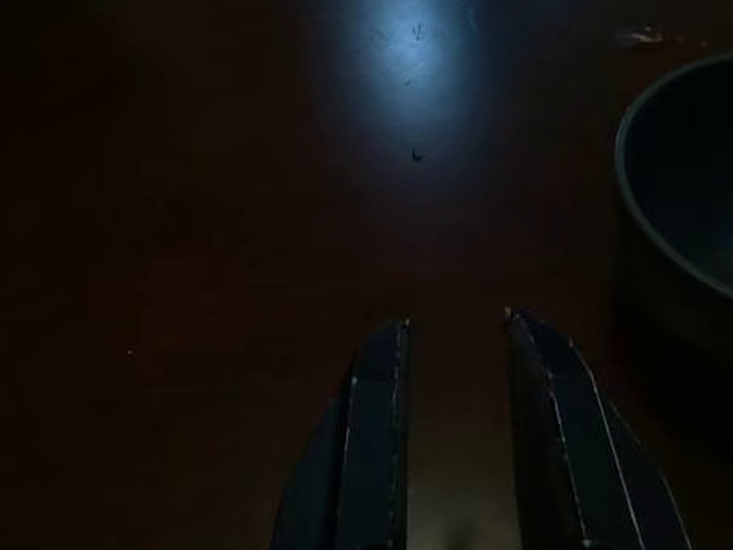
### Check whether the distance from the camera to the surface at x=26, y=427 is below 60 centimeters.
Yes.

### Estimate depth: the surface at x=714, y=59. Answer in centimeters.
Roughly 18.5 centimeters.

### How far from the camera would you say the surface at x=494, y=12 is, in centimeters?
Roughly 34.6 centimeters.

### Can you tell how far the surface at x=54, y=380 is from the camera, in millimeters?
Roughly 242 millimeters.

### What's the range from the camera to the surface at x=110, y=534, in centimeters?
Roughly 20.3 centimeters.

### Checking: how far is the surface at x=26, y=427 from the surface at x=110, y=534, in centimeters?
Roughly 5.5 centimeters.

